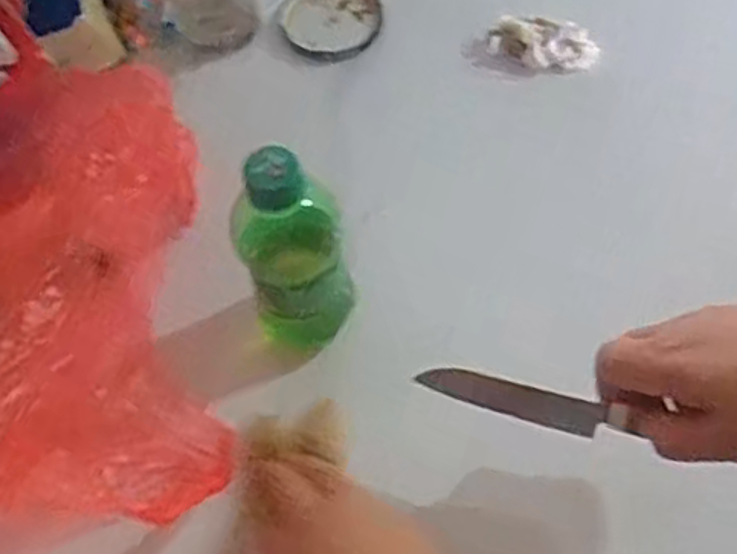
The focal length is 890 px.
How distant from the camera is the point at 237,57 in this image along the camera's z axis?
27.27 inches

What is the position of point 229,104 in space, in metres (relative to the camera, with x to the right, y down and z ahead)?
(-0.108, -0.135, 0.698)

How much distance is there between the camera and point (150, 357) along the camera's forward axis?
0.54 meters

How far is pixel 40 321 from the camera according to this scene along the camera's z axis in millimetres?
435

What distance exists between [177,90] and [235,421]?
29.5 centimetres

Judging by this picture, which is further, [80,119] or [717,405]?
[80,119]

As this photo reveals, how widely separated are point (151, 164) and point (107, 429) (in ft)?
0.52

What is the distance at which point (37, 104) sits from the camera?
1.983 ft

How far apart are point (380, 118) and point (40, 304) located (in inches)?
13.35

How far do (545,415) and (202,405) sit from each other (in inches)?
7.99

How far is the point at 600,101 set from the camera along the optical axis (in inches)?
26.92

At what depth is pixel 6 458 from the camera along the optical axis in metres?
0.41

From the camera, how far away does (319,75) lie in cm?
69.8

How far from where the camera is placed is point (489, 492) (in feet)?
1.69

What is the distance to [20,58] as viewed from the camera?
2.108ft

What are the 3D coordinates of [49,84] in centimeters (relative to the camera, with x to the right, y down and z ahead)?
(-21.7, -13.1, 61.0)

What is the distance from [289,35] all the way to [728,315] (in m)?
0.44

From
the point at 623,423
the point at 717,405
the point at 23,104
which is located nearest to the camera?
the point at 717,405

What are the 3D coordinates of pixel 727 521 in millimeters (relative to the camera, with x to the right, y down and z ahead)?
(206, 140, 510)

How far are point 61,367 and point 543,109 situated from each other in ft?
1.31

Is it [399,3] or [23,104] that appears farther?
[399,3]

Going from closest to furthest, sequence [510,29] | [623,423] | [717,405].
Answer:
[717,405] → [623,423] → [510,29]

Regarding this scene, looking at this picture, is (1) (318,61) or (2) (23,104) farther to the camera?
(1) (318,61)
